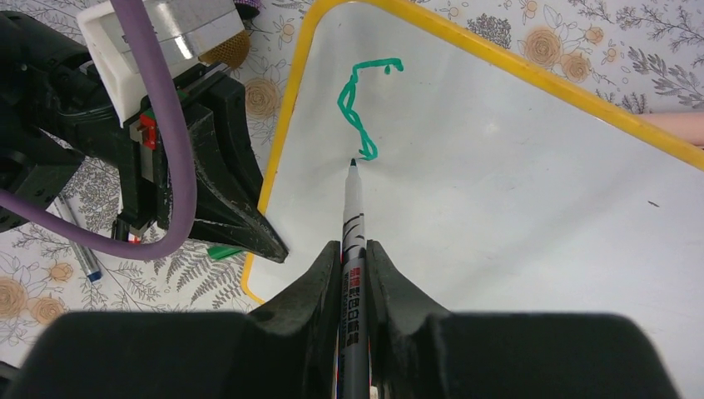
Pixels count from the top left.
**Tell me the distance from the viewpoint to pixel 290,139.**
approximately 0.194 m

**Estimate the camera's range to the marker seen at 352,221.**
approximately 0.145 m

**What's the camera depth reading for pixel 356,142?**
approximately 0.194 m

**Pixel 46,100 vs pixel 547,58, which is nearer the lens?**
pixel 46,100

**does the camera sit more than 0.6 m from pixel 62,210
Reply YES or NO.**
NO

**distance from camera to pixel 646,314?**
approximately 0.240 m

